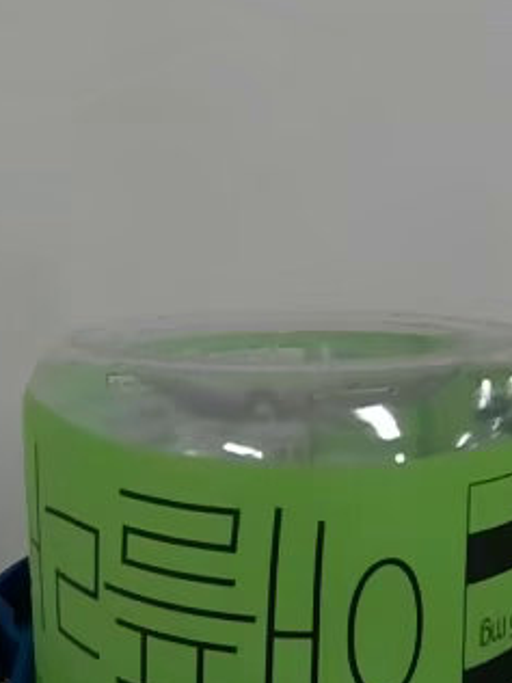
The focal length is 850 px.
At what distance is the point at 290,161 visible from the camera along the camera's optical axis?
0.31 metres

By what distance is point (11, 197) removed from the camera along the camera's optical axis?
258 mm

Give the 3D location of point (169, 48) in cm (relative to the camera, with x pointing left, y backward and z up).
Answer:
(2.8, -26.8, 9.4)

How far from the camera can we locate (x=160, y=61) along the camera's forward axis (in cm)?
26.8

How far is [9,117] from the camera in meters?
0.25

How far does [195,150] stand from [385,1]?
0.09 meters

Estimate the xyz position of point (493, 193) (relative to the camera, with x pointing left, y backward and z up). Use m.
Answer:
(-0.109, -0.379, 0.068)

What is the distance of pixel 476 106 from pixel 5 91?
0.654 feet

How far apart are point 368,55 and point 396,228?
0.252ft

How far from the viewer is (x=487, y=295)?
1.334 ft

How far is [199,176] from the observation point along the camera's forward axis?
11.54 inches

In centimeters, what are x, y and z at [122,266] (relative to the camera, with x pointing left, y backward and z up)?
(4.5, -29.1, 2.6)

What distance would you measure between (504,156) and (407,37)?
0.278ft

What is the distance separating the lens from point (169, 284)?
1.001 ft

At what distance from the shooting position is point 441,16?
0.32m

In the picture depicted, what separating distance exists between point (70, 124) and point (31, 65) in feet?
0.07

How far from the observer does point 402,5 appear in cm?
30.9
